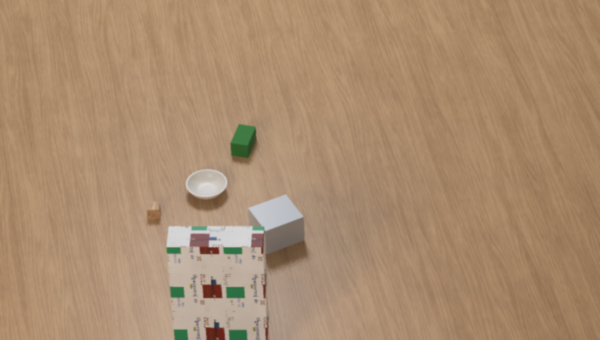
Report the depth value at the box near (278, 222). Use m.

approximately 4.57 m

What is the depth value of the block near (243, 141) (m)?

approximately 4.80 m

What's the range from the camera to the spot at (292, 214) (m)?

approximately 4.58 m

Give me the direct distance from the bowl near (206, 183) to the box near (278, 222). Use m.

approximately 0.25 m

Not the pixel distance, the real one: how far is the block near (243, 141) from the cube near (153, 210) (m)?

approximately 0.27 m

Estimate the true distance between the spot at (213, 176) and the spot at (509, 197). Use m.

approximately 0.62 m

